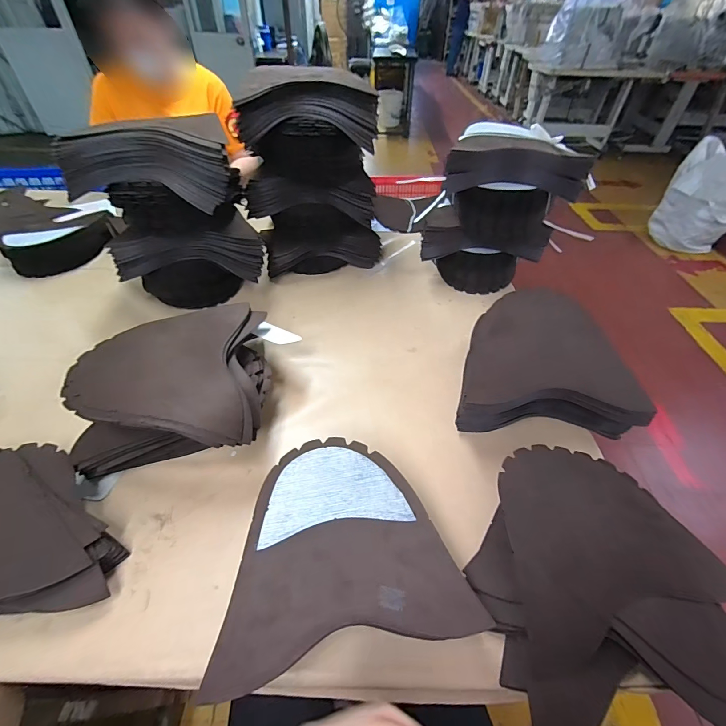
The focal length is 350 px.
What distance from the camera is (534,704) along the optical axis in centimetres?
32.6

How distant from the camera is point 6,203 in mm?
983

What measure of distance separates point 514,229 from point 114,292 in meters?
0.829

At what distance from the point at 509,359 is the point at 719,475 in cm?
135.3

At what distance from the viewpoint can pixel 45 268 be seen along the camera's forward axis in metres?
0.780

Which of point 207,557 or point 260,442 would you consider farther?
point 260,442

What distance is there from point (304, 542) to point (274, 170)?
66.7 cm

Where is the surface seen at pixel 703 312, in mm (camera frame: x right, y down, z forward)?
(1778, -264, 1843)

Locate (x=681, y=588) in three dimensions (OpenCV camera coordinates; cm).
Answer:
(32.9, 23.2, 36.4)

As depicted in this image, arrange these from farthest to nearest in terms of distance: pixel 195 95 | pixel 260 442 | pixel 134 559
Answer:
pixel 195 95, pixel 260 442, pixel 134 559

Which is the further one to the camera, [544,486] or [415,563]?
[544,486]

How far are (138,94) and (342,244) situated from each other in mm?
770

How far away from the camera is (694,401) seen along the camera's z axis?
4.550 feet

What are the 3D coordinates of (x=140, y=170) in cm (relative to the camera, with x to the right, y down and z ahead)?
(-34.6, -30.0, 54.8)

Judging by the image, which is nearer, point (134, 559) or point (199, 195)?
point (134, 559)

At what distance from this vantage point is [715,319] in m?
1.814

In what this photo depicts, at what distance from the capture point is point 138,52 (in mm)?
907

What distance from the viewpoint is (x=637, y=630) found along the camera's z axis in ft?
1.144

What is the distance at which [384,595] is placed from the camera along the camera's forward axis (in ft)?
1.127

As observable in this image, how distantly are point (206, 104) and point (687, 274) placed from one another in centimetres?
270.4

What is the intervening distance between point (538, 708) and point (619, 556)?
0.172 meters

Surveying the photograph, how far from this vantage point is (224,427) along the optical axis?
42.8 centimetres

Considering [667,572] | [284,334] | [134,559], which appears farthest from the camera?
[284,334]
